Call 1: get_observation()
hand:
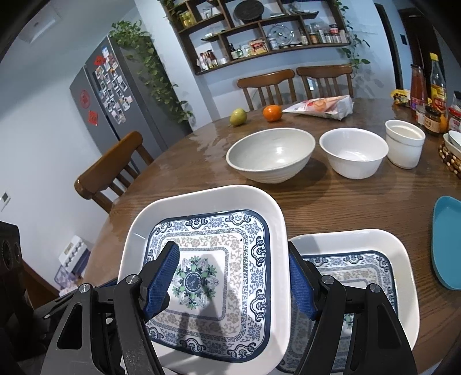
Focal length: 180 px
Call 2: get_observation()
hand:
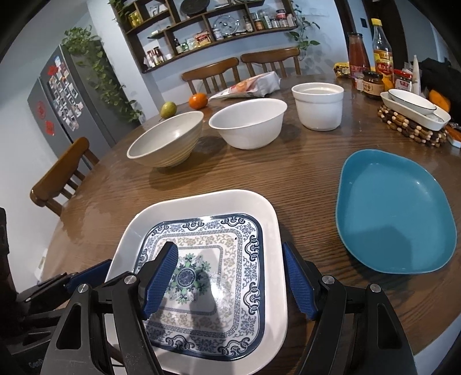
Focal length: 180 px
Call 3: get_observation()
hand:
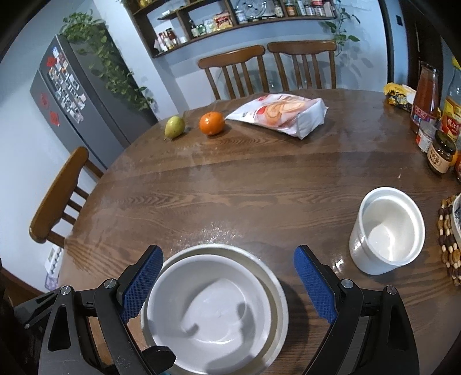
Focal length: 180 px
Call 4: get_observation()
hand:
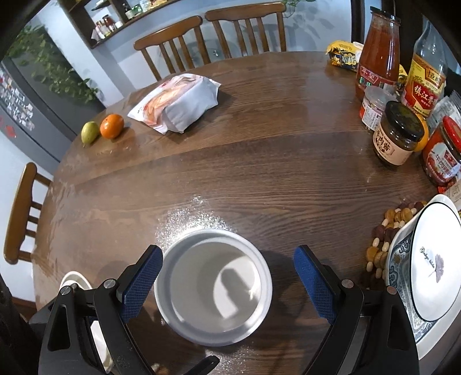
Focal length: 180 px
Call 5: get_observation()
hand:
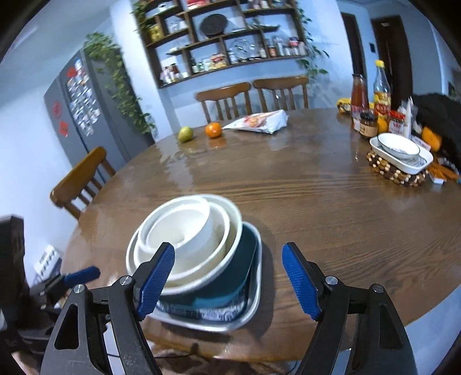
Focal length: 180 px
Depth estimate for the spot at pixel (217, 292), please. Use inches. ~6.3 inches
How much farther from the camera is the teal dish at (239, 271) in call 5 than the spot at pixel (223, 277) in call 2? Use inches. 1.9 inches
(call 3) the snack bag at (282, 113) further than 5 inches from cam Yep
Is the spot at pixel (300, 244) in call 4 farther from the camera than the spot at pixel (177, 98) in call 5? Nope
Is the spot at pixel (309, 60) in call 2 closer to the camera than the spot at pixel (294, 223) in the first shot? Nope
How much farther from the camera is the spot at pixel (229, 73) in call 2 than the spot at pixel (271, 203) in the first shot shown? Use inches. 40.5 inches
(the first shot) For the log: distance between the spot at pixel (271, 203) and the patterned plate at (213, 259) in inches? ~2.4 inches
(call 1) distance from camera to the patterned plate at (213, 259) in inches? ~5.1 inches
